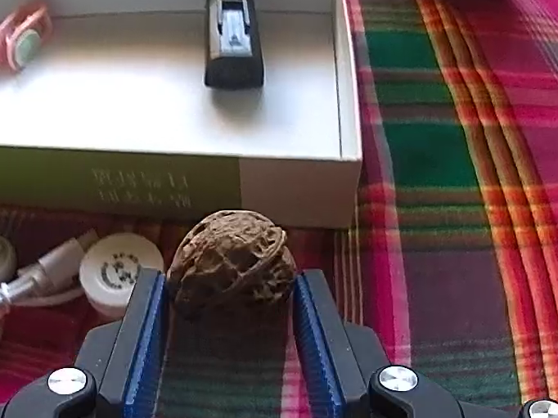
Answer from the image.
Dragging both straight at the camera, does the walnut at [231, 267] reach it before the pink clip at [17, 38]?
yes
If the goal is to get the pink clip at [17, 38] nearer the photo's vertical midline, should I tap its right or left side?
left
Moving the center of a region of interest from the walnut at [231, 267] over to the pink clip at [17, 38], is the horizontal move to the right or left?
left
Suppose a leash fixed at the camera lets a toy go as far as the walnut at [231, 267] at most. Could the toy get to the pink clip at [17, 38]?
no
